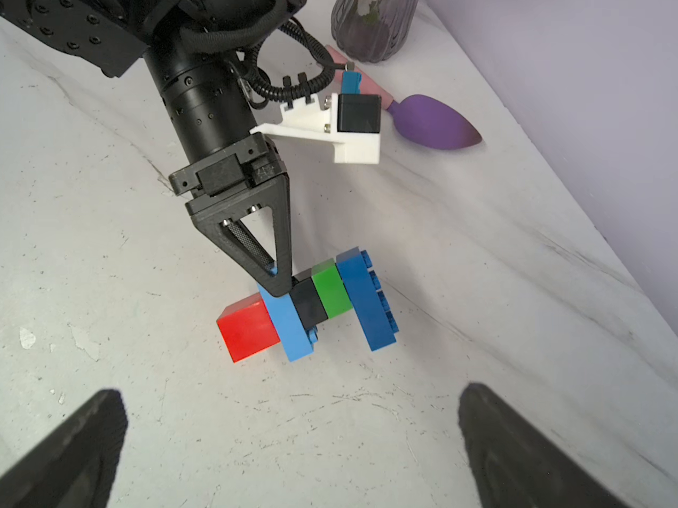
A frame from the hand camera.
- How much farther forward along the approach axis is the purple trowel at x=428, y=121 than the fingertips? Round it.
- around 15 inches
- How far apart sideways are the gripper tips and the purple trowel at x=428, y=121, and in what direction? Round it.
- 7 inches right
